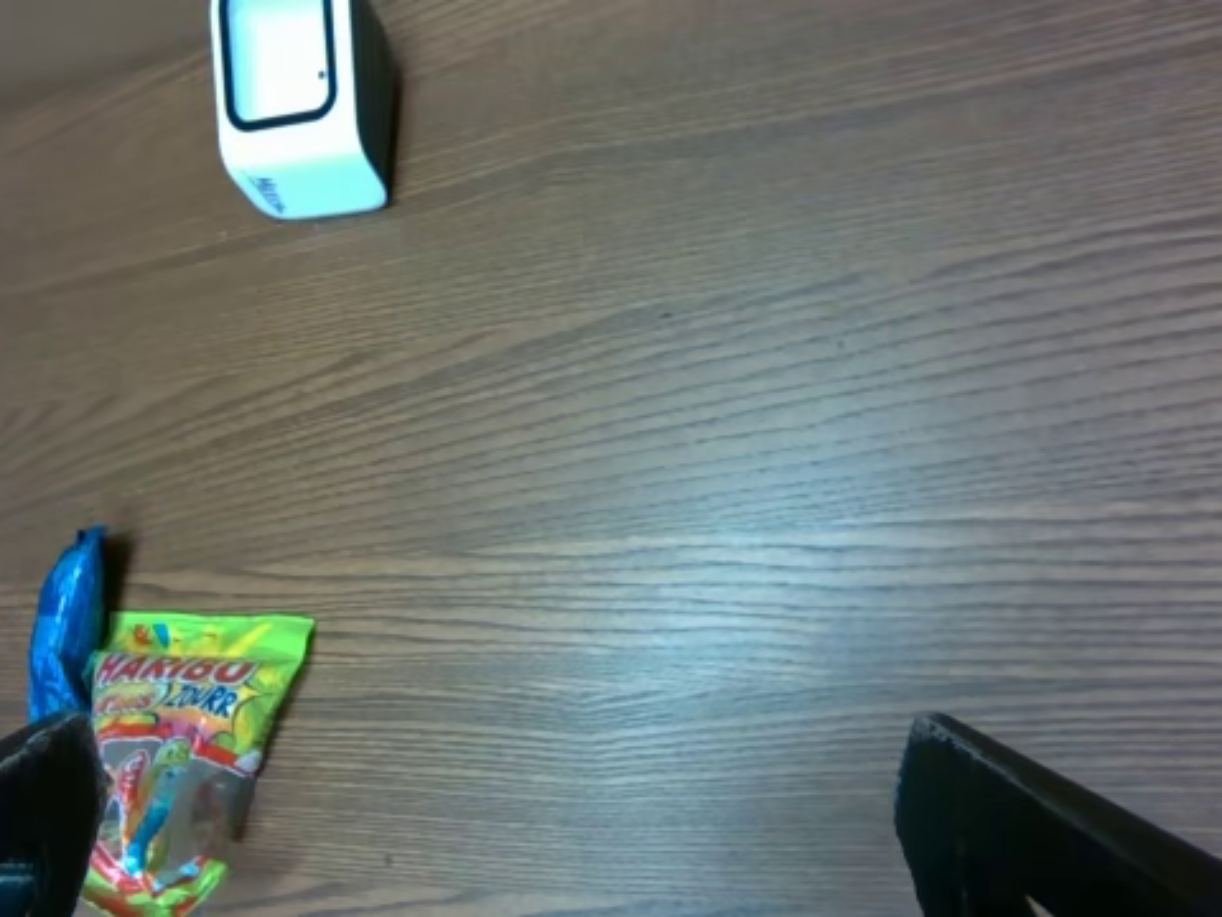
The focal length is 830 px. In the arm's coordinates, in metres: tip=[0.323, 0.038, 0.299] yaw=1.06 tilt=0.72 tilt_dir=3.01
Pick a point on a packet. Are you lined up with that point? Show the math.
Packet: at (192, 673)
Spot straight below the gripper: (703, 678)
Gap right in the picture ~ -0.257 m
Gap up in the picture ~ -0.001 m
Picture right, in the arm's axes = (cos(yaw), sin(yaw)) = (cos(1.06), sin(1.06)) = (0.489, 0.872)
Picture up, in the arm's axes = (-sin(yaw), cos(yaw)) = (-0.872, 0.489)
Move = gap right * picture right + gap up * picture up = -0.257 * (0.489, 0.872) + (-0.001) * (-0.872, 0.489) = (-0.125, -0.225) m
New position = tip + move = (0.323, 0.038) + (-0.125, -0.225) = (0.198, -0.187) m
Distance to move = sqrt((-0.125)**2 + (-0.225)**2) = 0.257 m
Lined up (within 0.02 m)? 0.257 >= 0.02, so no
